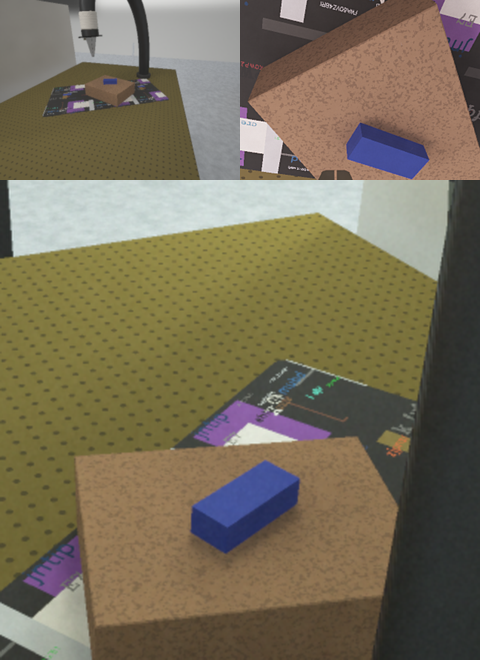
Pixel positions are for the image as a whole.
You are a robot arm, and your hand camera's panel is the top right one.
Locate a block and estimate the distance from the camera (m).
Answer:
[386, 151], 0.222 m

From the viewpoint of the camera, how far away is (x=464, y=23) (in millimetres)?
255

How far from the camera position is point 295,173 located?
329 millimetres

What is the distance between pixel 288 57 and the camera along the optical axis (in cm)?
24.4

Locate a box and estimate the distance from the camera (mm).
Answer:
(380, 90), 214 mm

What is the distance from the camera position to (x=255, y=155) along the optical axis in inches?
12.18

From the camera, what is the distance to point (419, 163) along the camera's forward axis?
0.232 m

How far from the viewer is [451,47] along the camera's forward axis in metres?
0.265

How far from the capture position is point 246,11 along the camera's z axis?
0.231 meters

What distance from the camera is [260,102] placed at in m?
0.209
